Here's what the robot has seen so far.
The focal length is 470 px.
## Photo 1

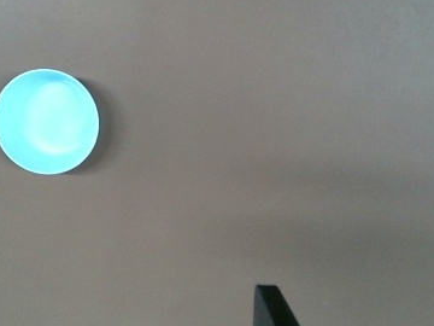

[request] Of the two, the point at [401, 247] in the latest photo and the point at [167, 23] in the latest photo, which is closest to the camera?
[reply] point at [167, 23] in the latest photo
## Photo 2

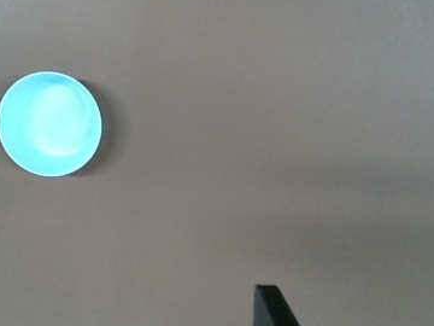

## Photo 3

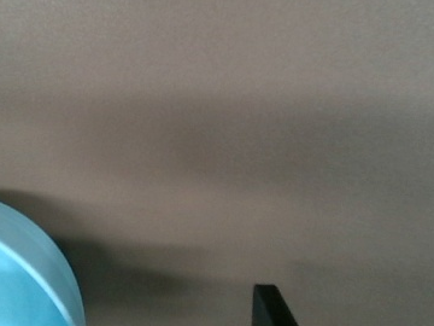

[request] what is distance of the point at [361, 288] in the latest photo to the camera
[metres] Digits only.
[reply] 0.189
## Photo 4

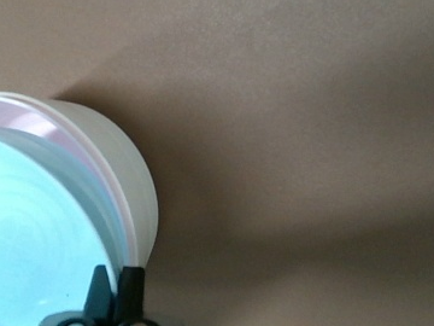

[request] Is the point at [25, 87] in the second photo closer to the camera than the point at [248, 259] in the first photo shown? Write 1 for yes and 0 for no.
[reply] 1
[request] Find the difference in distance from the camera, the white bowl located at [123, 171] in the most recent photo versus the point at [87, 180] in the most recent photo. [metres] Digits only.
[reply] 0.032
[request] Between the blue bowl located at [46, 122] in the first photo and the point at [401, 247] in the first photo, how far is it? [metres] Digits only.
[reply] 0.457
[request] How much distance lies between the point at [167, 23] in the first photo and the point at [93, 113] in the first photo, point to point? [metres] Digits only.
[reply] 0.137
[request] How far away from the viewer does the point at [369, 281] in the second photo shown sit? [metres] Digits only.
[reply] 0.612
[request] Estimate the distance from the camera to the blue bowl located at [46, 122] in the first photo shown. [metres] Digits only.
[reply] 0.535
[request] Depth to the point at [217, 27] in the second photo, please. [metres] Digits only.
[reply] 0.535
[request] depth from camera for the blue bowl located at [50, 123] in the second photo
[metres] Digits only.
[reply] 0.539
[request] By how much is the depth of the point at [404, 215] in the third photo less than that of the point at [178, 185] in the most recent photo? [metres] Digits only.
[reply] 0.039
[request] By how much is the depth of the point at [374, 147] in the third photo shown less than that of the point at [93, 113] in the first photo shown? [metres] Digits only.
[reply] 0.349
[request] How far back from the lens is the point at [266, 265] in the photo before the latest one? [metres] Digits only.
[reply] 0.183
